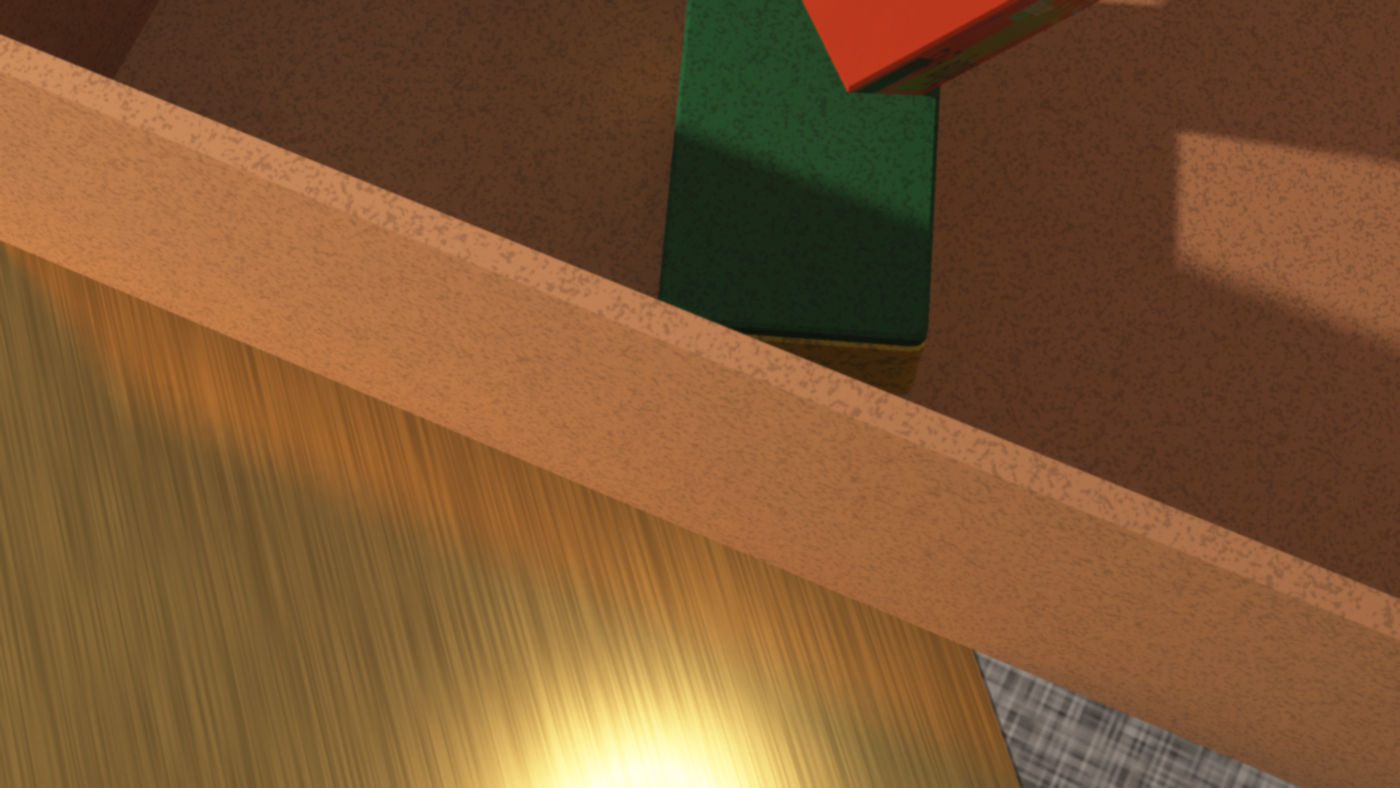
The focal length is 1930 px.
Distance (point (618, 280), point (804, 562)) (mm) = 83
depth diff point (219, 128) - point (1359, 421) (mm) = -102
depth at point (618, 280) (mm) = 450
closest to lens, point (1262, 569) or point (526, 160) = point (1262, 569)
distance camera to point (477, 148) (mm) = 461
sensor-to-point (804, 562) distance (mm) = 416
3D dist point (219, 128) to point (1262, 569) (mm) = 190
